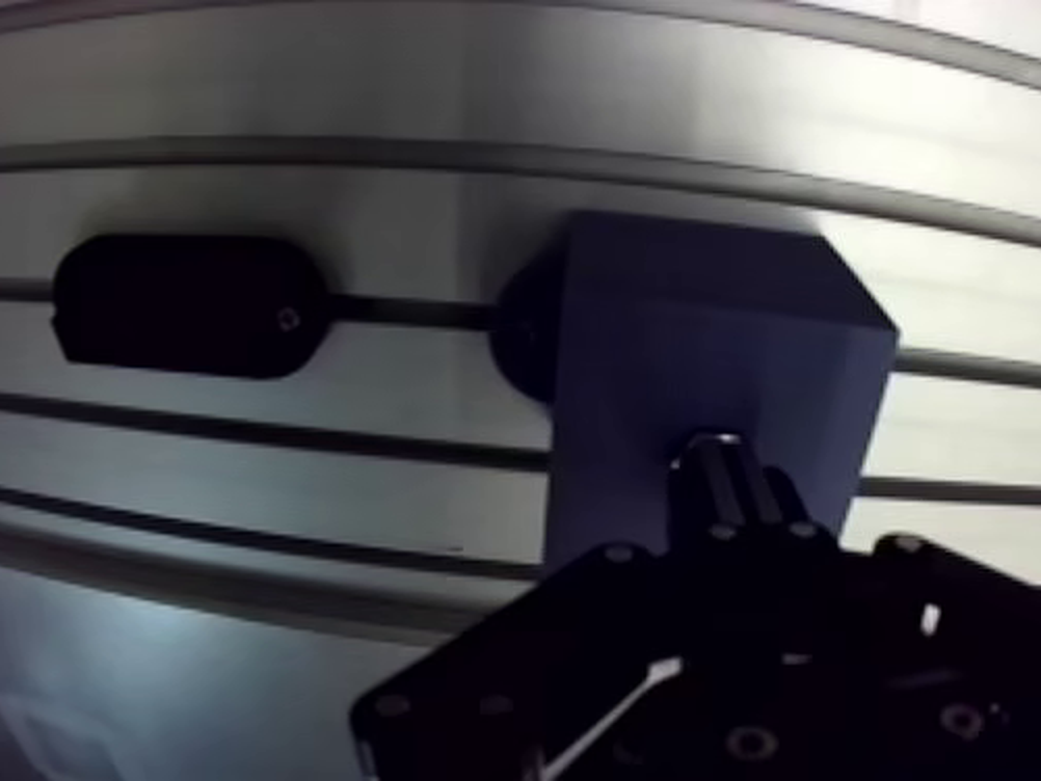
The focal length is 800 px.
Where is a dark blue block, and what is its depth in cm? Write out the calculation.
Location: (726, 331)
Opposite edges: (555, 389), (876, 413)
Size in pixels = √((876 − 555)² + (413 − 389)²) = 322 px
Actual size ≈ 7.3 cm
Depth = focal length × actual size ÷ size in pixels = 800 × 7.3 ÷ 322 = 18.1 cm
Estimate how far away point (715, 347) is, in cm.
16.9
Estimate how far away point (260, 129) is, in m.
0.21
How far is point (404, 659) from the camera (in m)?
0.30
